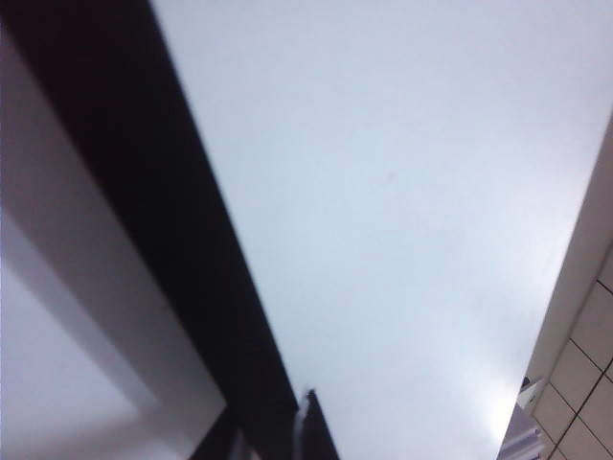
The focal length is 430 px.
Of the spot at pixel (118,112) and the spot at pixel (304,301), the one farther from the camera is the spot at pixel (304,301).
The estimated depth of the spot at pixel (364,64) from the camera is 76 mm.
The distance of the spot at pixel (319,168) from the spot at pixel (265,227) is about 15 mm.
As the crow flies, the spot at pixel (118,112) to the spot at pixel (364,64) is 42 mm.
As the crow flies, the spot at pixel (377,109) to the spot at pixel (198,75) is 33 mm.
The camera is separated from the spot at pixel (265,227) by 83 mm.
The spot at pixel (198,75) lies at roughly 68 mm from the camera.
